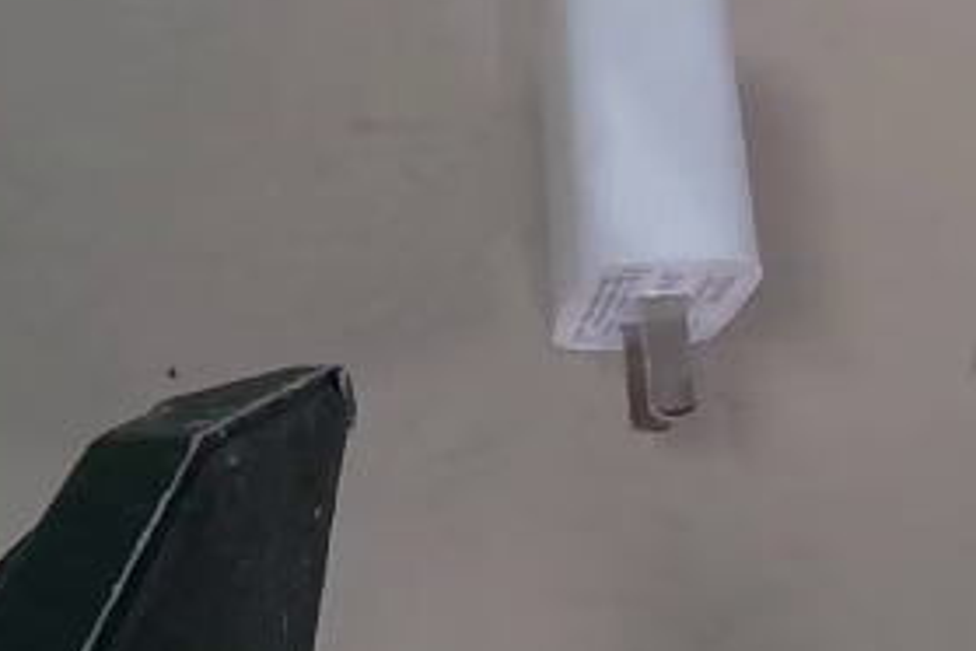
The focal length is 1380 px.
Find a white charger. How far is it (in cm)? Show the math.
Pixel: (652, 211)
Opposite edges: (551, 188), (747, 181)
Size in the image = √((747 − 551)² + (188 − 181)²) = 196 px
Actual size ≈ 2.4 cm
Depth = focal length × actual size / size in the image = 1380 × 2.4 / 196 = 16.9 cm
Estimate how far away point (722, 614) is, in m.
0.17
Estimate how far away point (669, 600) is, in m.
0.17
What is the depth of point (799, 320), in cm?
19.3
